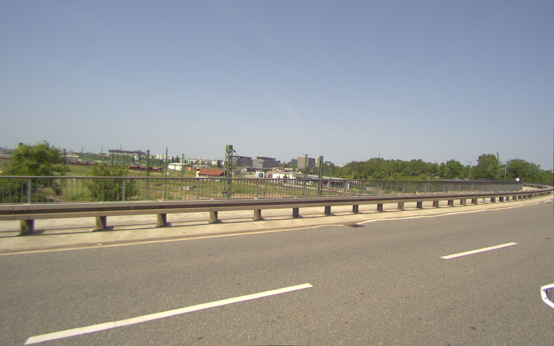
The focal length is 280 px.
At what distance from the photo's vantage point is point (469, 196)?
15.6m

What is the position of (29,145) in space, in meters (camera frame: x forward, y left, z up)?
(30.72, 27.03, 3.05)

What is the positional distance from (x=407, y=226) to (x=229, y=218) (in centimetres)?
509

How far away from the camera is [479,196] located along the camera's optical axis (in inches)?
647

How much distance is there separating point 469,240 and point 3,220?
36.1 ft

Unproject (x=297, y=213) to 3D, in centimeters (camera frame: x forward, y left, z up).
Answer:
(921, -58, -120)

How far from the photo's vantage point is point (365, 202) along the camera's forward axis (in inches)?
480

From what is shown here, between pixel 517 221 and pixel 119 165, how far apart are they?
23699 millimetres

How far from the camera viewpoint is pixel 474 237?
696cm

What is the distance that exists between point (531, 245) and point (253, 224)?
6.38 m

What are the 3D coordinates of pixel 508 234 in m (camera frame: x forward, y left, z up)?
(7.46, -6.04, -1.49)

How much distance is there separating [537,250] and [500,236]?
140 centimetres

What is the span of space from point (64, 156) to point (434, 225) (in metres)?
39.6

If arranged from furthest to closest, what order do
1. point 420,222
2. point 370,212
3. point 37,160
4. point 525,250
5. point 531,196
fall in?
point 37,160 → point 531,196 → point 370,212 → point 420,222 → point 525,250

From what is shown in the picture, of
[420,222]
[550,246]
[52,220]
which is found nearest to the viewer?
[550,246]

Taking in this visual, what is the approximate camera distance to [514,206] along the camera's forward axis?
14388mm

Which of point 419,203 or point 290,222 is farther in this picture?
point 419,203

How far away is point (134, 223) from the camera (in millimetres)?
7030

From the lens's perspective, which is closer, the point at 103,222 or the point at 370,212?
the point at 103,222

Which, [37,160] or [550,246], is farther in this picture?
[37,160]

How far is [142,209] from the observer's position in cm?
673

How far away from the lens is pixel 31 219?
6046 mm

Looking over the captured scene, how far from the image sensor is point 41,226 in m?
6.41
